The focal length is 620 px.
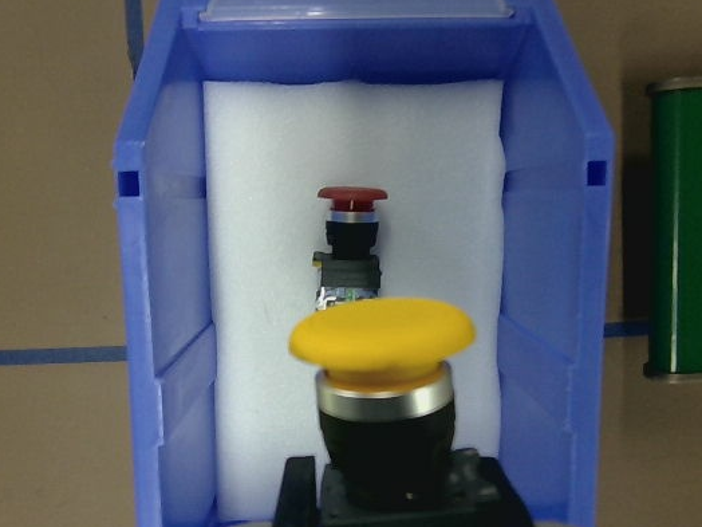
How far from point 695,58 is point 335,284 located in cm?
27.1

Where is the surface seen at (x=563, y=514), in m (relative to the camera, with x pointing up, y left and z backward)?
(-0.113, -0.096, -0.279)

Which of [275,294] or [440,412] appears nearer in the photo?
[440,412]

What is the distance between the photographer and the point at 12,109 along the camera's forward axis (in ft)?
1.240

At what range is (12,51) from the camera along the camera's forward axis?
37.4 centimetres

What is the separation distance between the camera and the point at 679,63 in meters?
0.390

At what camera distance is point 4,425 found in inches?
15.73

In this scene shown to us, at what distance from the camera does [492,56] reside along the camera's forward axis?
0.337 meters

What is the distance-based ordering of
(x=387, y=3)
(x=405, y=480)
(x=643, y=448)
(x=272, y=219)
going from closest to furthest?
(x=405, y=480), (x=387, y=3), (x=272, y=219), (x=643, y=448)

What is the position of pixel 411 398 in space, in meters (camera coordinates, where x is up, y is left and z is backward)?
(-0.028, -0.013, -0.129)

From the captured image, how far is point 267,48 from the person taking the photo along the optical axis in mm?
329

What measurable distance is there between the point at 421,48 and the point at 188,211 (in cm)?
15.0

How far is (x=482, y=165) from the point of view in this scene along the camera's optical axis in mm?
357

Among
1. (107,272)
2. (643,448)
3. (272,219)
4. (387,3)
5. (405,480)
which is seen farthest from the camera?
(643,448)

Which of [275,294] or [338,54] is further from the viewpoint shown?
[275,294]

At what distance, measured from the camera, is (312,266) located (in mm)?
362

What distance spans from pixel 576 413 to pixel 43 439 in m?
0.329

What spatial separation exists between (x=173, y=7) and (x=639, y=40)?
27.9cm

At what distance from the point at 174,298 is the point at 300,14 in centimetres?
15.5

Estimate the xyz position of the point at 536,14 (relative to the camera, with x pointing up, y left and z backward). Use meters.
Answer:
(0.124, -0.092, -0.310)

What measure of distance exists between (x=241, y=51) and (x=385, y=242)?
0.428 ft

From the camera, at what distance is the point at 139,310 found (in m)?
0.257

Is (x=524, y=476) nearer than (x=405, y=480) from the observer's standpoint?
No
